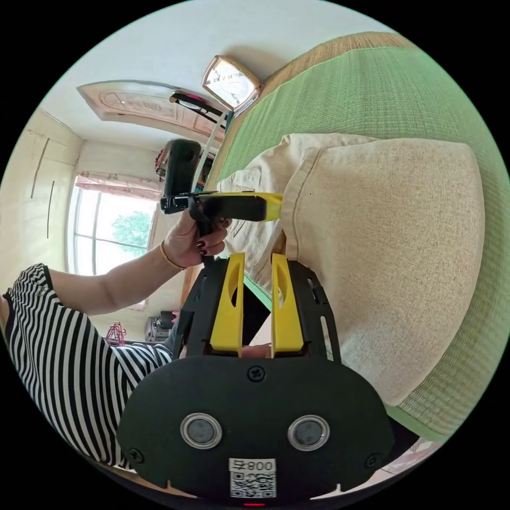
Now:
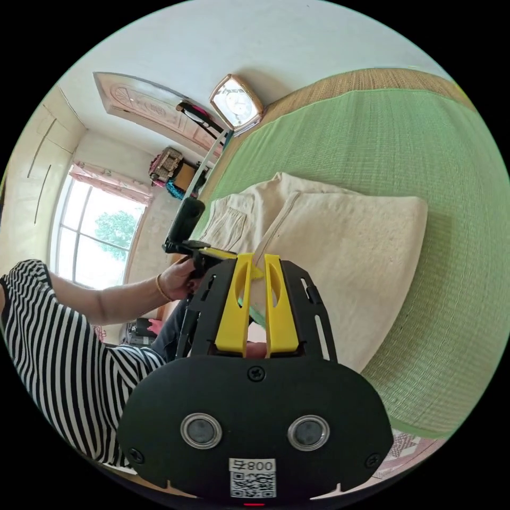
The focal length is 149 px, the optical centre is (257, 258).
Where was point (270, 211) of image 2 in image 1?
[280, 178]
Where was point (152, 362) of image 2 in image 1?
[163, 359]
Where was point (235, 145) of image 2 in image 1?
[237, 124]
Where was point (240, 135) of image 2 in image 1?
[241, 114]
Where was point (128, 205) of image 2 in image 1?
[141, 205]
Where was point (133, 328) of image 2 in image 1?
[158, 322]
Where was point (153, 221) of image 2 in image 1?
[167, 216]
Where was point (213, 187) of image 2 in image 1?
[219, 170]
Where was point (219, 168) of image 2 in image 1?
[223, 150]
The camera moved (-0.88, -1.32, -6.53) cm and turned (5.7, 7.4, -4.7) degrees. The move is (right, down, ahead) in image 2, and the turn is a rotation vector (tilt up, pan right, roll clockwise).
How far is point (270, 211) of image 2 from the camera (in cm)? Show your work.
In image 1: (280, 178)
Lens distortion: too large to triangulate
Depth: about 36.6 cm
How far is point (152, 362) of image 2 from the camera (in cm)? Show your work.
In image 1: (163, 359)
Lens distortion: too large to triangulate
Depth: about 28.6 cm
